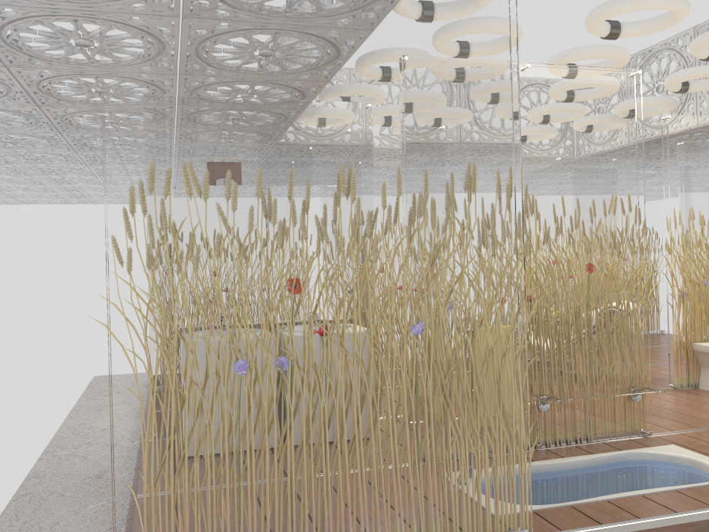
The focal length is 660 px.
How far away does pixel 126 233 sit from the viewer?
2556mm

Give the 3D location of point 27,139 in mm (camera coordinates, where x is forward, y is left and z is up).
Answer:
(7522, 3725, 1437)

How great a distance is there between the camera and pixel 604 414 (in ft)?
15.1

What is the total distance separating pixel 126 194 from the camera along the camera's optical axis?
2.56 meters

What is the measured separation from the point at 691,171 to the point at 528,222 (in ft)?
9.32

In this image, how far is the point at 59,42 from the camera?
4347 mm

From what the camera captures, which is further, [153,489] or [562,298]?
[562,298]

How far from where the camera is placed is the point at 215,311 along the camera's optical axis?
8.69ft

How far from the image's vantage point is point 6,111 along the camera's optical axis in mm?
6173

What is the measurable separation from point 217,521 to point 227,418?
406 mm

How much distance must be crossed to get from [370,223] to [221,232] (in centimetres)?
63

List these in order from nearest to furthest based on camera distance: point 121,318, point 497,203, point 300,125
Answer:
1. point 121,318
2. point 300,125
3. point 497,203

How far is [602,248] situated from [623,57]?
7.05 feet

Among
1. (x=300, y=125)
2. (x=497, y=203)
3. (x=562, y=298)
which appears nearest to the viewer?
(x=300, y=125)

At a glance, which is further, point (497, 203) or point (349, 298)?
point (497, 203)

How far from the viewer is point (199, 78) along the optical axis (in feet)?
8.63

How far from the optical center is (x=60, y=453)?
209 inches

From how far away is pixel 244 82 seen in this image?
2678 millimetres

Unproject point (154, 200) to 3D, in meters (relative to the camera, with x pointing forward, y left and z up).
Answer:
(2.59, 0.78, 0.26)

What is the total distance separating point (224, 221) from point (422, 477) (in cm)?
139

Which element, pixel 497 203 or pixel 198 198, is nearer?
pixel 198 198

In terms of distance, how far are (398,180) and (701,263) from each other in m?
4.69

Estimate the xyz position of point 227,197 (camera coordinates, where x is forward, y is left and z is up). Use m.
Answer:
(2.66, 0.51, 0.28)
